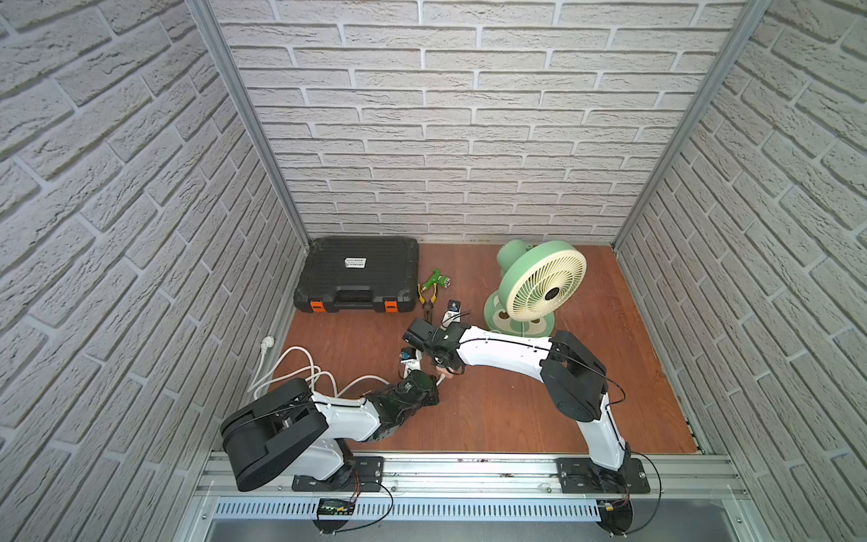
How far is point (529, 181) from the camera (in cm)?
106.5
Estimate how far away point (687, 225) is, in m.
0.907
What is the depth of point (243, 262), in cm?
88.4
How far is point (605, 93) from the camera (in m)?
0.857
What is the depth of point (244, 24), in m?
0.742
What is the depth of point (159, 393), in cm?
62.9
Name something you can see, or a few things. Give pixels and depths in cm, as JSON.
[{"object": "green spray nozzle", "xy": [436, 277], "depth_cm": 109.4}, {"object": "black plastic tool case", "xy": [345, 273], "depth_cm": 105.8}]
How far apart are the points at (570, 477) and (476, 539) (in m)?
0.248
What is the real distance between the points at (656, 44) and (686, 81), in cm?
14.0
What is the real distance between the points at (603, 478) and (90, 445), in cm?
89.3
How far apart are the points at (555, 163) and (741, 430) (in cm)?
82.1
